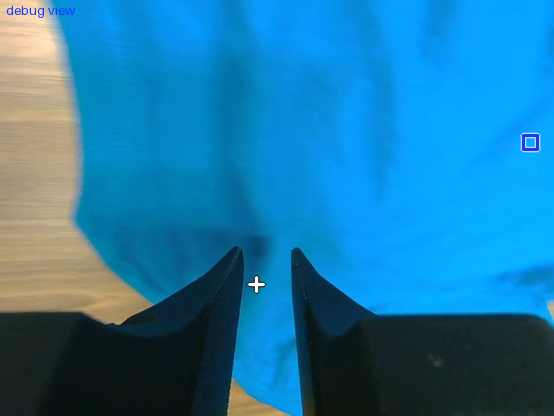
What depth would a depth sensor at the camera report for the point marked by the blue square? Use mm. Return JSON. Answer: {"answer_mm": 195}
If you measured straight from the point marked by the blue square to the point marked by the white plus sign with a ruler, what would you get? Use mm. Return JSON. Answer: {"answer_mm": 177}
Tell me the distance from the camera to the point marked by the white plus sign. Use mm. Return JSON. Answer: {"answer_mm": 180}
